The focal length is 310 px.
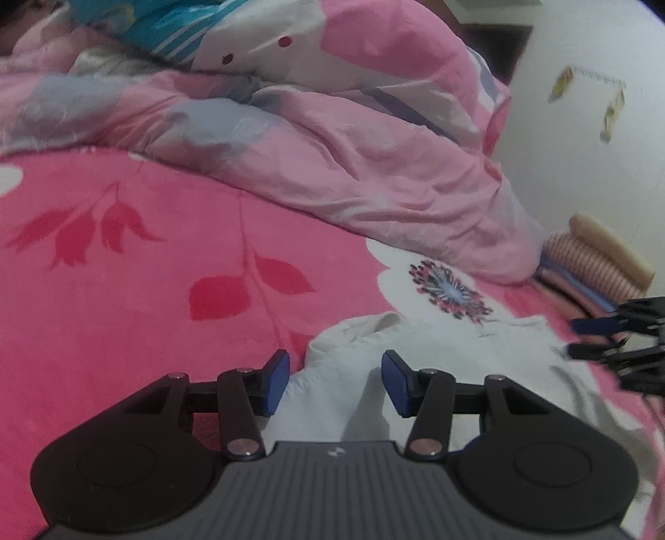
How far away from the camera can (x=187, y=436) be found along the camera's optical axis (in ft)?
0.194

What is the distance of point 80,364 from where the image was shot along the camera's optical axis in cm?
10.7

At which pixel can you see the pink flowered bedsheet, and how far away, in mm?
[124, 290], 160 mm

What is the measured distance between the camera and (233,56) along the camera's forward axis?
14.70 inches

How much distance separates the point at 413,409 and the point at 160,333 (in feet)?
0.436

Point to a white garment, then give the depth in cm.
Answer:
[437, 357], 18.4 cm

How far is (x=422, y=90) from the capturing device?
18.40 inches

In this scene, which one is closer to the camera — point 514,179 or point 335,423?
point 335,423

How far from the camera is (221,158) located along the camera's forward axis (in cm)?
34.3

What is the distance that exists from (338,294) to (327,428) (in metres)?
0.145

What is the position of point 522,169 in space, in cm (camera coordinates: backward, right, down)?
(-150.8, 112.0, -68.6)

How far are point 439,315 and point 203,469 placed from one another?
29.6 centimetres

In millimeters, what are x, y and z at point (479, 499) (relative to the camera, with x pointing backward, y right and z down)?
(-42, 26, 39)

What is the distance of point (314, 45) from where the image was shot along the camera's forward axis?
389 mm

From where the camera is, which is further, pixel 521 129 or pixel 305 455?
pixel 521 129

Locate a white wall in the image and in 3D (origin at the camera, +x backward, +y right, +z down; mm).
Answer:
[582,145], at (-1147, 1344, -753)

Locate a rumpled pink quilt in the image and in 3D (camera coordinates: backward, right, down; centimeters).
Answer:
(353, 145), at (-44.4, 3.0, -21.4)

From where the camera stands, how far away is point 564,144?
1248 mm

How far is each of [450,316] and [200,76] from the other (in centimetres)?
51.2

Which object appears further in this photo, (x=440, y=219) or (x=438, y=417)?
(x=440, y=219)

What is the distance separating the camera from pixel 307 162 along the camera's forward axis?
1.272 ft
